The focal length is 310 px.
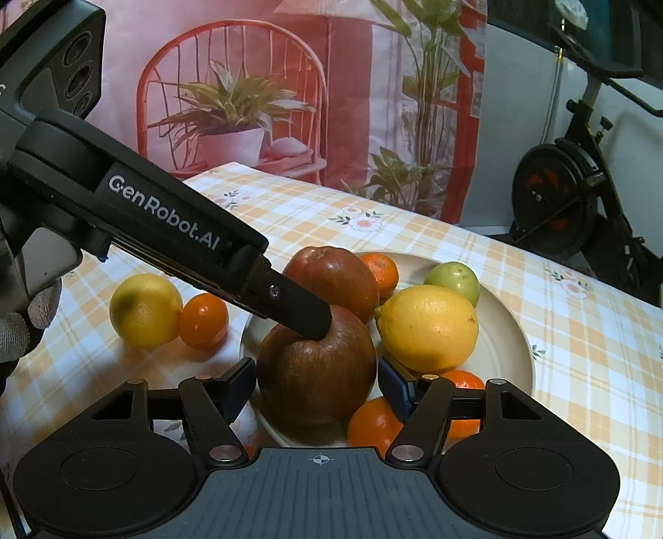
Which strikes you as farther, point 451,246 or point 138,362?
point 451,246

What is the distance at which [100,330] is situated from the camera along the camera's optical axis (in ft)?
0.747

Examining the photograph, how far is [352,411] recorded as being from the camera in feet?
0.450

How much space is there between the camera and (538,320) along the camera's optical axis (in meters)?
0.229

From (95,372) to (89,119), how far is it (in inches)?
21.27

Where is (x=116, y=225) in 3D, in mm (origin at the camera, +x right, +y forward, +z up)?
(-48, 62, 15)

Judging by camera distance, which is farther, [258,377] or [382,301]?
[382,301]

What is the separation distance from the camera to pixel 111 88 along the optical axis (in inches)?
15.86

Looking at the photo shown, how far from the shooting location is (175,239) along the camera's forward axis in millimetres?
72

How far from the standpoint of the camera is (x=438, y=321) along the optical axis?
16.3 centimetres

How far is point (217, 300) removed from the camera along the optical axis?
215 millimetres

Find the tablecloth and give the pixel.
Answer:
(580, 353)

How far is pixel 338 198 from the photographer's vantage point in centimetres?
42.1

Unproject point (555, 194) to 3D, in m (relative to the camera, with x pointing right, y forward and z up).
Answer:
(0.914, 0.881, 0.367)

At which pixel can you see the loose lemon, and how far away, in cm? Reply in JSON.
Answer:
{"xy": [145, 309], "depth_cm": 19.0}

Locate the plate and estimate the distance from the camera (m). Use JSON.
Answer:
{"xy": [526, 365], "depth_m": 0.166}

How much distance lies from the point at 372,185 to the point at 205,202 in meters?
0.763

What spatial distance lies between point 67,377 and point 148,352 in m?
0.083

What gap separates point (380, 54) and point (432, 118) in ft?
0.763

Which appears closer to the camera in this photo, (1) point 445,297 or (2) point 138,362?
(1) point 445,297

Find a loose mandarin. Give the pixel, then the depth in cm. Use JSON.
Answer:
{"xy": [203, 319], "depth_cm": 20.2}
